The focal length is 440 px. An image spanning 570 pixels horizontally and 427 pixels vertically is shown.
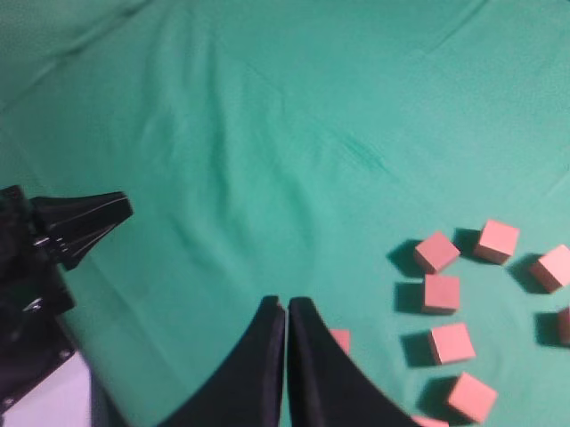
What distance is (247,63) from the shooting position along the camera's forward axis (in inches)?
25.04

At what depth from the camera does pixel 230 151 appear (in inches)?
22.19

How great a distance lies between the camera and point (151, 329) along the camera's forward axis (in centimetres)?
46.8

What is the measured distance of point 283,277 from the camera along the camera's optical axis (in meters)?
0.470

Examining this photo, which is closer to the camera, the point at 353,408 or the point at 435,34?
the point at 353,408

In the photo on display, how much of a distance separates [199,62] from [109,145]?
17.8 centimetres

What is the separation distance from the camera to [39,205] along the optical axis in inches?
14.34

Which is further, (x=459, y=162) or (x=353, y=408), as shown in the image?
(x=459, y=162)

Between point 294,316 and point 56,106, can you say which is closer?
point 294,316

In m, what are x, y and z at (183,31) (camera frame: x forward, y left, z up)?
(0.689, 0.162, 0.260)

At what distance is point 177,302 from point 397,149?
30.9 centimetres

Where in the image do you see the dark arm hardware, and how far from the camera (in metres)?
[52,239], 0.358 metres

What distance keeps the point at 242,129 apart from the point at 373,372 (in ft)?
1.098

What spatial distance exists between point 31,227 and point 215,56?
39.0cm

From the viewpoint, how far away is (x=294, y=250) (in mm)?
483

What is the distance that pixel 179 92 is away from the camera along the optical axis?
62.8cm

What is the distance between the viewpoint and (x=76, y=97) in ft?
2.171

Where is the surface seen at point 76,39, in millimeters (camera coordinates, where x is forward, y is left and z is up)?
(718, 343, 257)
